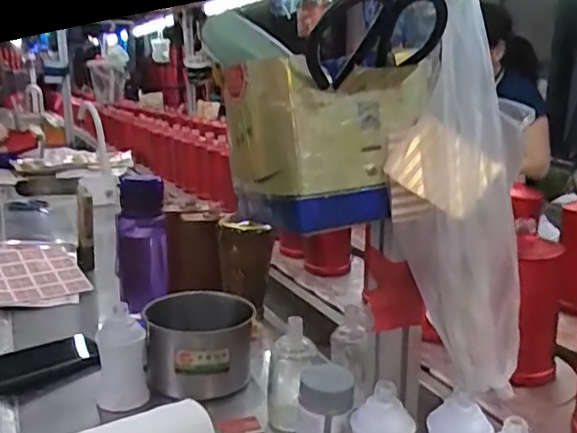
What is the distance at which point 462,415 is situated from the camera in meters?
0.532

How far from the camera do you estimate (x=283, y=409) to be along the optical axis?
2.255ft

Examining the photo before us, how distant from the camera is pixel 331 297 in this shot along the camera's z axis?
1007mm

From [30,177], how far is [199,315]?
1490mm

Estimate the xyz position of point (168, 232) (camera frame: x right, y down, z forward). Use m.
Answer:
(-0.198, 0.026, 1.009)

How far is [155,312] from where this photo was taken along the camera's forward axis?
2.653ft

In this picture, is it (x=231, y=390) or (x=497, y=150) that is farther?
(x=231, y=390)

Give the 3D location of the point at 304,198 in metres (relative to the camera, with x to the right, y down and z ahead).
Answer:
(0.012, -0.014, 0.475)

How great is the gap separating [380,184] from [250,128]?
12.1cm

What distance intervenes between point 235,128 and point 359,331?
285 mm

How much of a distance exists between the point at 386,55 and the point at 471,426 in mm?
323

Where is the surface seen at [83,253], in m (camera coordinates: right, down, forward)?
(-0.400, 0.072, 1.185)

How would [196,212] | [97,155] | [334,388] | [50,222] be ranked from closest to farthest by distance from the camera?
1. [334,388]
2. [196,212]
3. [50,222]
4. [97,155]

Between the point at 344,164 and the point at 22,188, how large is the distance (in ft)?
6.098

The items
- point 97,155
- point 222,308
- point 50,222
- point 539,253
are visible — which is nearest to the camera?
point 539,253

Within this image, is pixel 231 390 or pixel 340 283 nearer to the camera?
pixel 231 390

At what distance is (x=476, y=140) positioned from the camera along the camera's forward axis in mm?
468

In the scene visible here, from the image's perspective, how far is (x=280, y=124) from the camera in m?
0.478

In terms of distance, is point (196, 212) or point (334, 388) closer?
point (334, 388)

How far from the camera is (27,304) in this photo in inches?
39.60

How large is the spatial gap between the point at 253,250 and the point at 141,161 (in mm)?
1453

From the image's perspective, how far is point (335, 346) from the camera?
0.706 meters

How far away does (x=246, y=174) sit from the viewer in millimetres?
560
